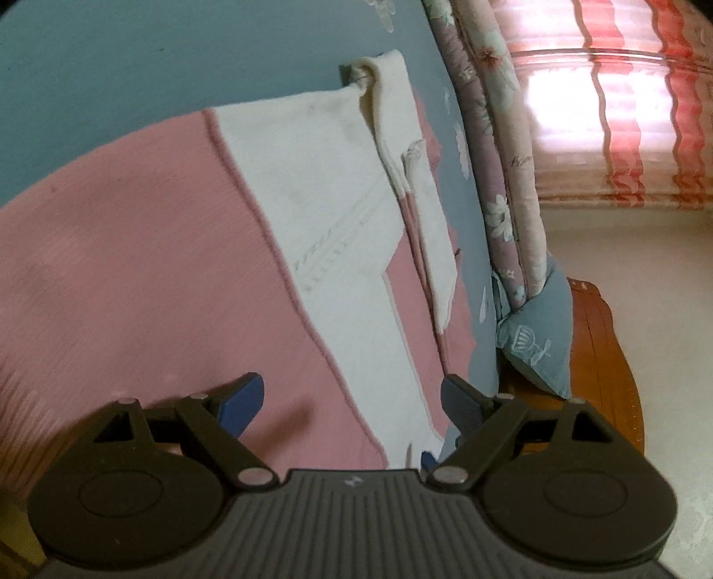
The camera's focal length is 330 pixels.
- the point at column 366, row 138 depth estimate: 26 cm
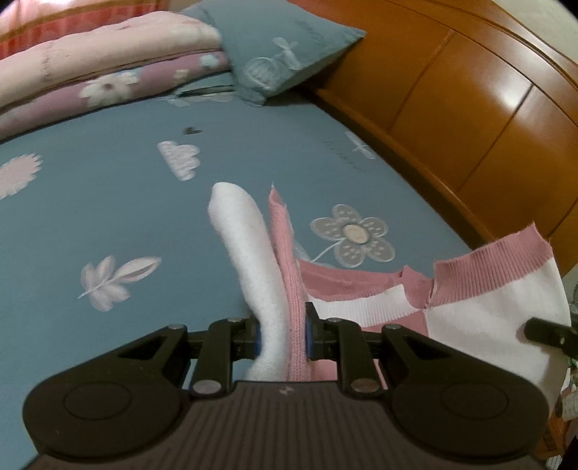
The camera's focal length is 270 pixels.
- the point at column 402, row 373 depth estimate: 7 cm
